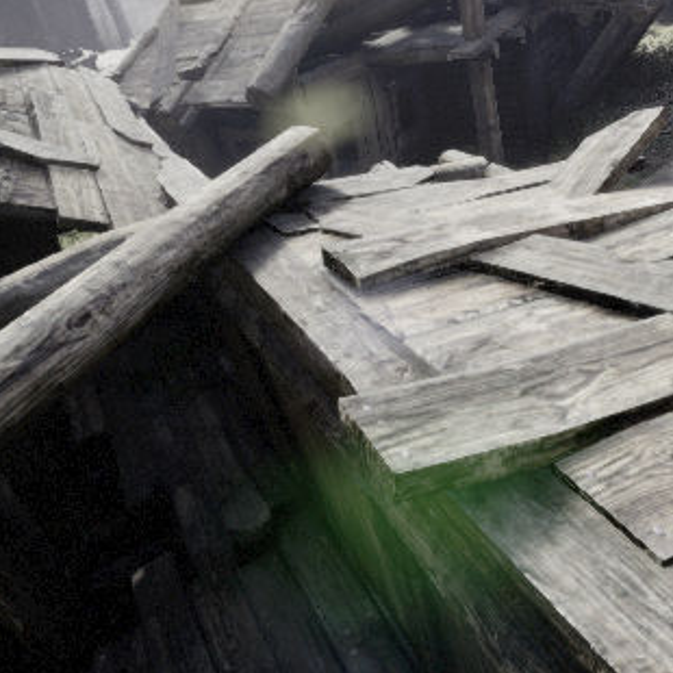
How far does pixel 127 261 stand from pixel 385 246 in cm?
147

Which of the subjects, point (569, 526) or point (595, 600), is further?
point (569, 526)

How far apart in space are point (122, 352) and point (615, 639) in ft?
29.6

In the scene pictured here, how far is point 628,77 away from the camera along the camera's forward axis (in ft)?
54.9

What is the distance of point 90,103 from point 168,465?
13.5 feet

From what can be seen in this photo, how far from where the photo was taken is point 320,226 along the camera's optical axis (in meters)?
4.63

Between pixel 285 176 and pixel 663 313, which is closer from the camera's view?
pixel 663 313

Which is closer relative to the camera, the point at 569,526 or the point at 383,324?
the point at 569,526

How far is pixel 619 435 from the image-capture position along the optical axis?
2.59 metres

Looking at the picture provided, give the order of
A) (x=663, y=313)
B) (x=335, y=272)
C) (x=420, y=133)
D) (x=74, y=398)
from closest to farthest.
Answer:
1. (x=663, y=313)
2. (x=335, y=272)
3. (x=74, y=398)
4. (x=420, y=133)

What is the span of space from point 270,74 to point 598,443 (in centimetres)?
990

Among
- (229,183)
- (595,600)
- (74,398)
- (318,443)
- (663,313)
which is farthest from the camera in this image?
(74,398)

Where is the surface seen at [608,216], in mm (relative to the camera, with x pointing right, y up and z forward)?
(1731, 781, 4319)

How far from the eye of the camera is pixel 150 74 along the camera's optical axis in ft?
44.2

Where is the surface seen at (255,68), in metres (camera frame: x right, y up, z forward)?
(-1.46, 4.83, 11.82)

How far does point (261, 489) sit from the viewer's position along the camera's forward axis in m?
7.30

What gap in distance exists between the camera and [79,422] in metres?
8.73

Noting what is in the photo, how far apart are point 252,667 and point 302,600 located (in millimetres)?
625

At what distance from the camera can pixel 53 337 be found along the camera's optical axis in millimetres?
3481

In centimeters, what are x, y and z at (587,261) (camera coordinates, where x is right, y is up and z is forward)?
(136, 42, 373)

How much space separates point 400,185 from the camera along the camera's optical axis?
5.39 metres

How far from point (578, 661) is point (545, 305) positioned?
181cm

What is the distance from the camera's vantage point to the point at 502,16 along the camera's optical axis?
12.6m
